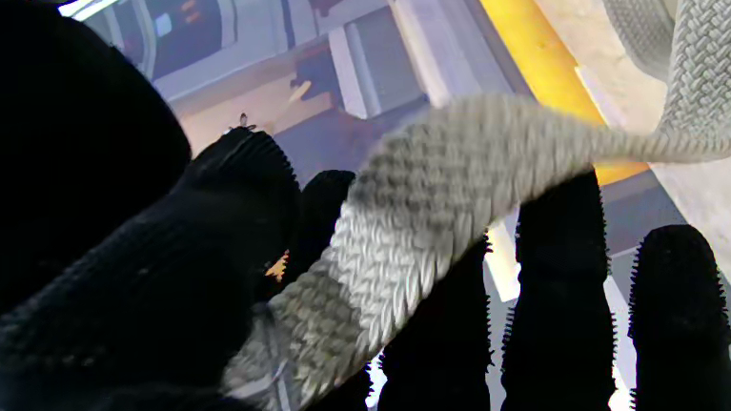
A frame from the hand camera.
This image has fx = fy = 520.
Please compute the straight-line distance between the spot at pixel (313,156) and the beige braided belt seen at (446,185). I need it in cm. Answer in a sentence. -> A string stretched from the spot at pixel (313,156) to the beige braided belt seen at (446,185) would measure 55.4 cm.
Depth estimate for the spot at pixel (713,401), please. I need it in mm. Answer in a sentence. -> From where the picture was taken, the spot at pixel (713,401) is about 97 mm away.
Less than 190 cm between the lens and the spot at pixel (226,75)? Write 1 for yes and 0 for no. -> 1
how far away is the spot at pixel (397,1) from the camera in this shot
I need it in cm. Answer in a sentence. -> The distance from the camera to the spot at pixel (397,1) is 75.4 cm.
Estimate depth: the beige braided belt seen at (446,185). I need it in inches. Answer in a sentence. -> From where the picture was taken, the beige braided belt seen at (446,185) is about 4.0 in away.
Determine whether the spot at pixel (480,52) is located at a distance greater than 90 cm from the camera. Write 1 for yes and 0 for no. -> 0
